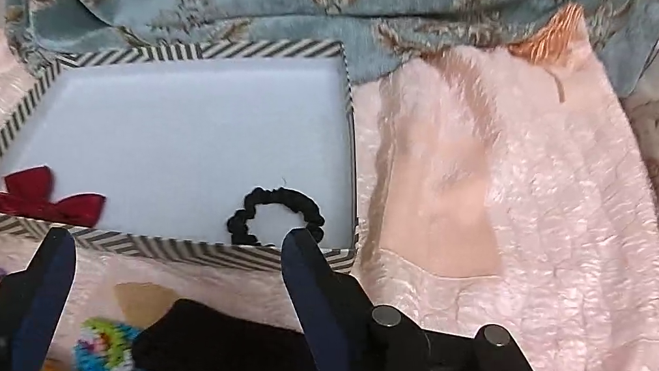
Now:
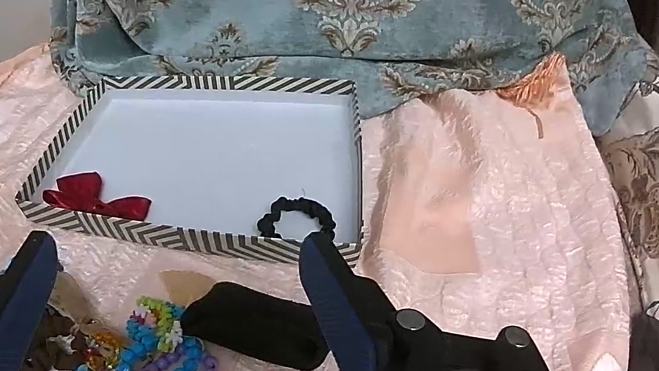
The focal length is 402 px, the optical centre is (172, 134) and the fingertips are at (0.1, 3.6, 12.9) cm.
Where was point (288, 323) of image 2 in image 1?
[264, 354]
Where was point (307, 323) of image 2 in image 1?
[284, 358]
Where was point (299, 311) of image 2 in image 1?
[279, 340]
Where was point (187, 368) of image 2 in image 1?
out of view
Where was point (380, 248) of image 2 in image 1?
[380, 249]
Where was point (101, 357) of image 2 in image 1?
out of view
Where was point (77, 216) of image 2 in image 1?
[19, 221]
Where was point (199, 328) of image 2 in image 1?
[152, 361]
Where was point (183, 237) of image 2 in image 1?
[135, 244]
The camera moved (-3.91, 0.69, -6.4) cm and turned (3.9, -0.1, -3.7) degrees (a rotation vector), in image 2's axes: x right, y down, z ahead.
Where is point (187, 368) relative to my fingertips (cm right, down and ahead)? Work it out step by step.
In image 1: out of view, so can't triangulate
Depth by eye ≈ 24.4 cm
Right of the camera ≈ 1.1 cm
Down from the camera ≈ 16.1 cm
Offset = (right, down, depth) − fingertips = (1.1, 16.1, 24.4) − (0.1, 3.6, 12.9) = (1.0, 12.5, 11.5) cm
Between the fingers? no
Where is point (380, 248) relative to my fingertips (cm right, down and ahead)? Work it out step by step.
In image 1: (380, 249)
Lens distortion: large, but it has little effect on this depth
Corrected for the turn = (380, 249) rotated by (-3.9, 0.1, 3.7) degrees = (377, 293)
Disparity in y = 293 − 248 = 45 px
Pixels from centre = 293 − 134 = 159 px
Depth = (focal length × move down − pixels from centre × move ahead) ÷ disparity = (402 × 0.69 − 159 × (-6.4)) ÷ 45 = (277.38 − (-1017.6)) ÷ 45 = 1294.98 ÷ 45 = 28.8 cm
Right of the camera ≈ 17.0 cm
Down from the camera ≈ 9.3 cm
Offset = (right, down, depth) − fingertips = (17.0, 9.3, 28.8) − (0.1, 3.6, 12.9) = (16.9, 5.7, 15.9) cm
Between the fingers? no
